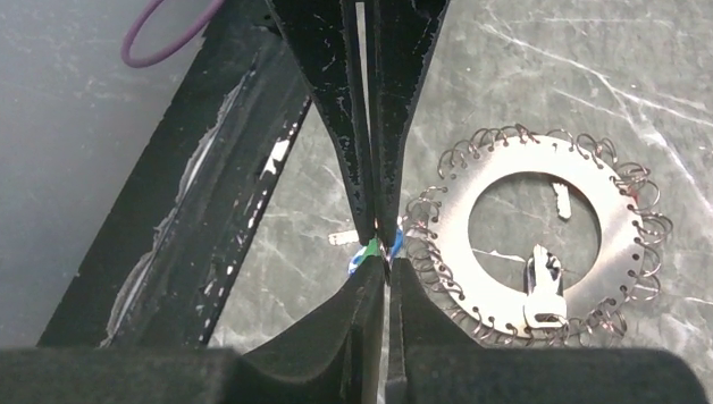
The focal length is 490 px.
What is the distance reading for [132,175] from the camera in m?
0.410

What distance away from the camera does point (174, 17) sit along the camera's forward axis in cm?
48.5

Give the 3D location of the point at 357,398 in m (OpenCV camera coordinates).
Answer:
(0.000, 0.032, 0.079)

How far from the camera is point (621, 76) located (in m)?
0.359

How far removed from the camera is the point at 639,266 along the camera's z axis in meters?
0.293

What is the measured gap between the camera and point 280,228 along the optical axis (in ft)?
1.199

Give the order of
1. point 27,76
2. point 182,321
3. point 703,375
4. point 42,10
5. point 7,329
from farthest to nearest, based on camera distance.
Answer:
point 42,10 → point 27,76 → point 7,329 → point 182,321 → point 703,375

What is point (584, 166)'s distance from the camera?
1.068 feet

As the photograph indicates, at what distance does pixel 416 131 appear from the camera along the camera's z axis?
377 mm

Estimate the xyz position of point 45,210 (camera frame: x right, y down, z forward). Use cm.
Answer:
(-24.6, 0.7, 41.5)

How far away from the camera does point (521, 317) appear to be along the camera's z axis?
0.969ft

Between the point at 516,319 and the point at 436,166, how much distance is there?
12.5cm

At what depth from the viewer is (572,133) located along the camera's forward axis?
34.7 cm

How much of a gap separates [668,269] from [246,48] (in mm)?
375

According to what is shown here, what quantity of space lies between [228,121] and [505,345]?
27.6cm

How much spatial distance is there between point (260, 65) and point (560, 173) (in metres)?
0.265

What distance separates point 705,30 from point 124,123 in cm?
48.1

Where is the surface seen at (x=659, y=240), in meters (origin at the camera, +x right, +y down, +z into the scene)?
(0.196, 0.025, 0.300)

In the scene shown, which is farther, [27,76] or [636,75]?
[27,76]

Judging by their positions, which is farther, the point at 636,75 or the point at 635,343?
the point at 636,75

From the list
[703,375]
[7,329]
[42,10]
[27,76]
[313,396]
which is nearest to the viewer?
[313,396]

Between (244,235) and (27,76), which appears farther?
(27,76)

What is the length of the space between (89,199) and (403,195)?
0.251 metres
